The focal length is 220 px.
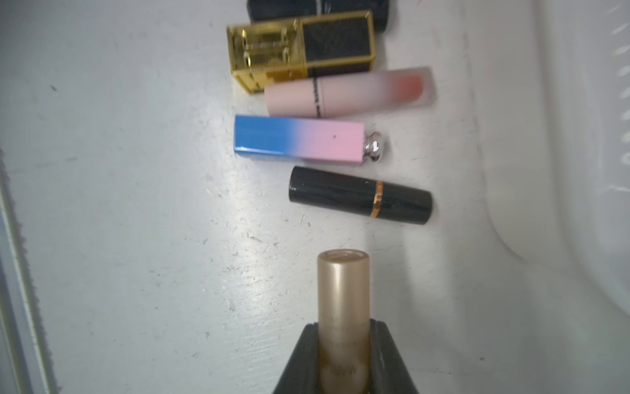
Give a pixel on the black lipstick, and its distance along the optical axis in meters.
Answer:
(360, 196), 0.121 meters

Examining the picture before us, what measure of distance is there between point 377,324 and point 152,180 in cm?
14.8

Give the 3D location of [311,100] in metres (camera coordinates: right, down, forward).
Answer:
(-0.009, -0.053, 0.121)

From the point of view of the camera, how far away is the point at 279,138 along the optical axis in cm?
11.8

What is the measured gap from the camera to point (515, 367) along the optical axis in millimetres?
140

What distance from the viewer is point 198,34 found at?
0.439ft

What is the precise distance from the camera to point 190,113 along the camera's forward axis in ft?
0.44

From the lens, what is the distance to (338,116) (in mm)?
128

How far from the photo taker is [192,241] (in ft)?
0.45

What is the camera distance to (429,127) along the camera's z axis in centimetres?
13.7

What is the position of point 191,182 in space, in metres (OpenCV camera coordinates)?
(-0.085, -0.013, 0.136)

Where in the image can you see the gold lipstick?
(343, 289)

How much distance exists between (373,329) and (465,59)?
0.15m

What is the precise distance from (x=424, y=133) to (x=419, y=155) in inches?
0.50

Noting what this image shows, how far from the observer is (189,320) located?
0.452 ft

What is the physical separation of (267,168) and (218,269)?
0.07 meters
